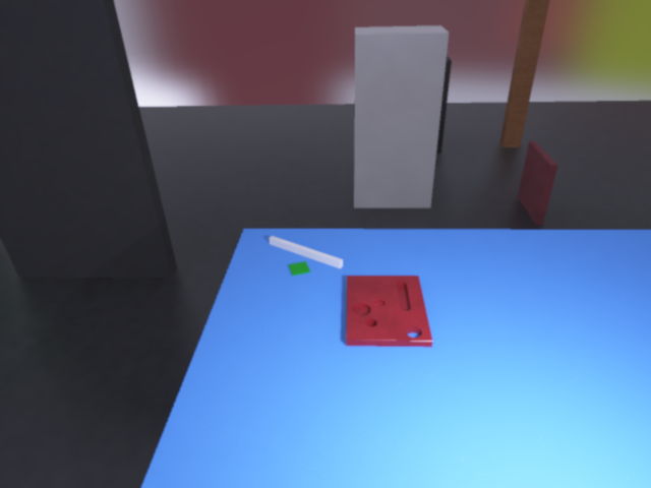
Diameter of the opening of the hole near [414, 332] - 3.1 centimeters
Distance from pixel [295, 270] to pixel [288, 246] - 10.2 centimeters
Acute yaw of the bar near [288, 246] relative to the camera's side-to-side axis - 33 deg
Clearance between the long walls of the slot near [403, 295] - 2.3 centimeters
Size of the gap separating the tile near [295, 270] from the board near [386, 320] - 9.5 centimeters
